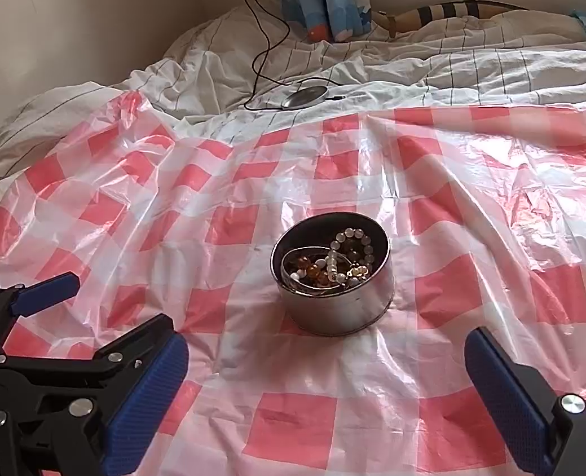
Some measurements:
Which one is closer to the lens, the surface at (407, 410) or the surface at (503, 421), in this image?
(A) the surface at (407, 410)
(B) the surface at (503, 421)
B
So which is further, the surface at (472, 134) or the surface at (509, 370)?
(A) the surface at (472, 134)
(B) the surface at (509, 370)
A
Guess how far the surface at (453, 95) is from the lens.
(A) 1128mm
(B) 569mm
B
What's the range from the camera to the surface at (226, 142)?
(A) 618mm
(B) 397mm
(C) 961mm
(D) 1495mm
A
